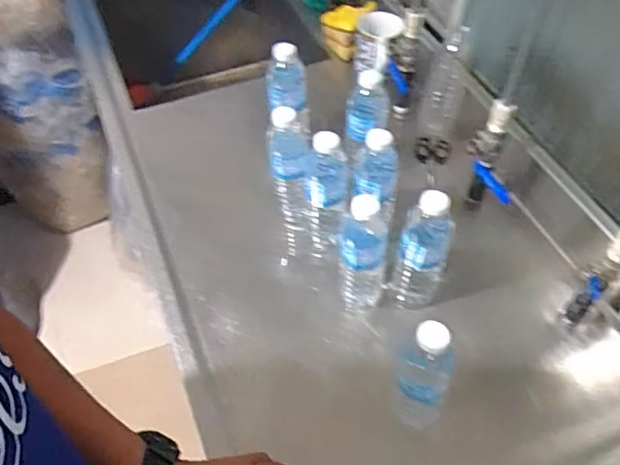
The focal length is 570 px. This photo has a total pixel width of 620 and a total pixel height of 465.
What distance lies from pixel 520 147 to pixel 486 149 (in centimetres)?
11.3

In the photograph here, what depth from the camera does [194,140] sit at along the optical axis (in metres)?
1.063

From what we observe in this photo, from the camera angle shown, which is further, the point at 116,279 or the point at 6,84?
the point at 116,279

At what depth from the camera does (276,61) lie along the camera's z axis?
0.880 m

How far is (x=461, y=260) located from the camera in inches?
34.97

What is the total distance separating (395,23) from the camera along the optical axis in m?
1.082

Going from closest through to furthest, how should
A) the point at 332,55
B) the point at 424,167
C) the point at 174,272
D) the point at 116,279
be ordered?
the point at 174,272 < the point at 424,167 < the point at 332,55 < the point at 116,279

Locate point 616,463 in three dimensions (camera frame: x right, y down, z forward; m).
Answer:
(0.365, 0.275, 0.676)

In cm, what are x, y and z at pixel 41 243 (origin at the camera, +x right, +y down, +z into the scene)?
(-90.4, 3.6, 191.3)

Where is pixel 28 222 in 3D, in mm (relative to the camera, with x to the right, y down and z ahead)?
(-956, -33, 1927)

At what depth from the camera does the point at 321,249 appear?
0.878 metres

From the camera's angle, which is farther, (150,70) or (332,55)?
(150,70)

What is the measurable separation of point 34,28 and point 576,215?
1.258m

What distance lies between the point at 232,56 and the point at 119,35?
31.5 cm

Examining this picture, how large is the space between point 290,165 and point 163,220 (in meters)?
0.249

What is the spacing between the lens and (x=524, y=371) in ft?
2.538

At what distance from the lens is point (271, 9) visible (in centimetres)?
143.4

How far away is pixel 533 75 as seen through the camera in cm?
94.8

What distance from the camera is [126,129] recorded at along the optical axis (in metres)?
1.083

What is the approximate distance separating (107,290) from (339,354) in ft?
4.677

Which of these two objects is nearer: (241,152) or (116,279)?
(241,152)

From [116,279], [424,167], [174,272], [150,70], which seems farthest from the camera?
[116,279]

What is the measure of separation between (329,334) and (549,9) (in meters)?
0.604
